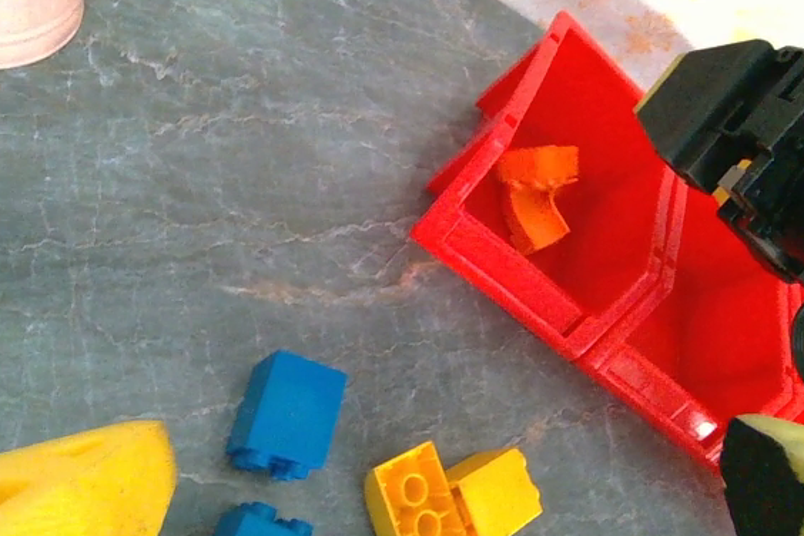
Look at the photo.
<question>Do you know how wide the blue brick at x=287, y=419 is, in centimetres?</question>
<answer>4 cm.</answer>
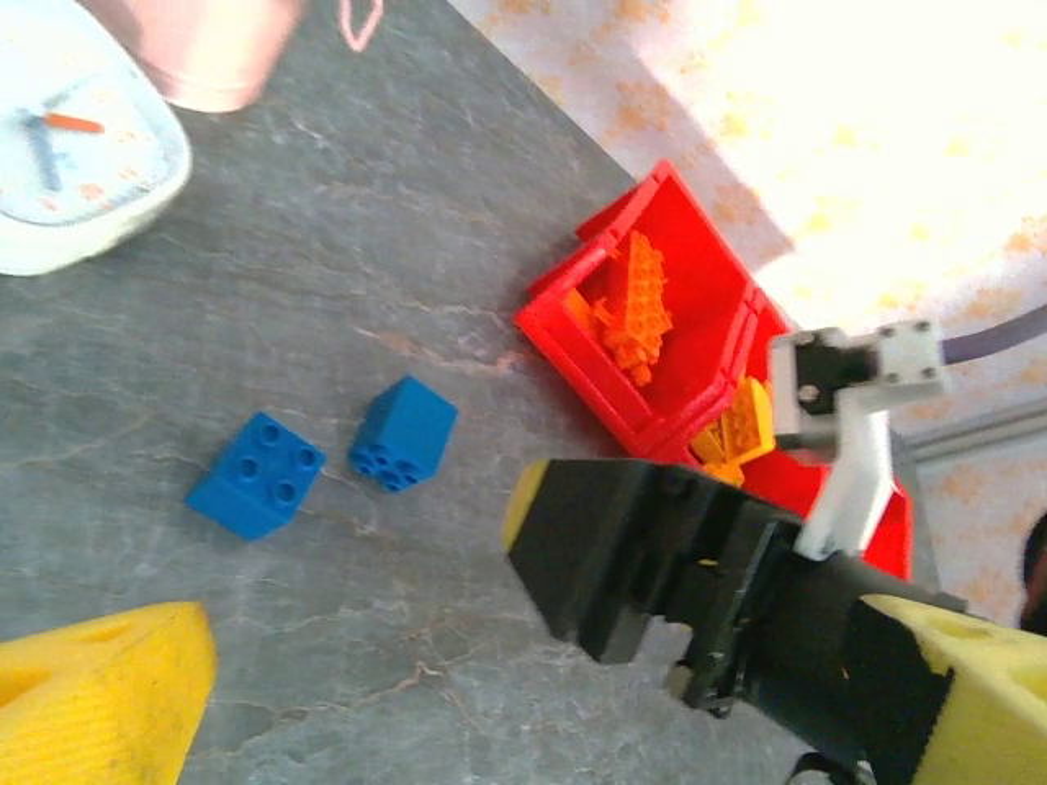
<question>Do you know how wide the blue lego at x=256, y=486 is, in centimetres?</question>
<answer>3 cm.</answer>
